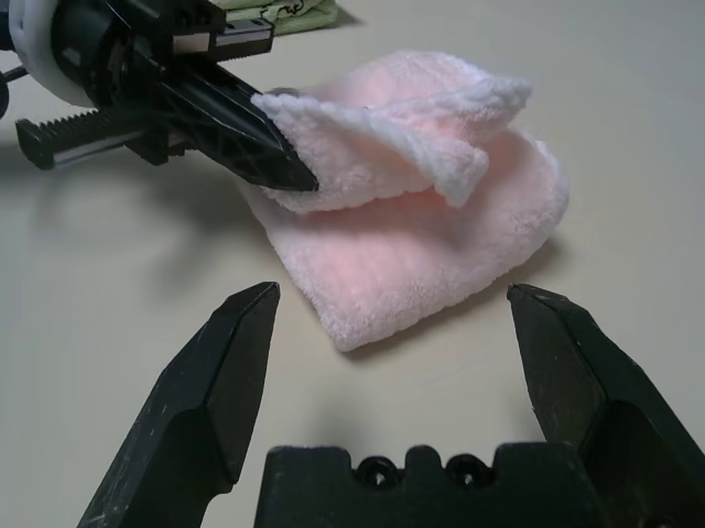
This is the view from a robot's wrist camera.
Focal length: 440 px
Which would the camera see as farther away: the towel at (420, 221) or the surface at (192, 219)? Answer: surface at (192, 219)
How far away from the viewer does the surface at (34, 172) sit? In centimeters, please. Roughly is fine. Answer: 25
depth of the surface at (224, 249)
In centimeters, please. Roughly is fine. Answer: 22
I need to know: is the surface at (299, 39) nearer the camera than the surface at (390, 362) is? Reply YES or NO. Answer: NO
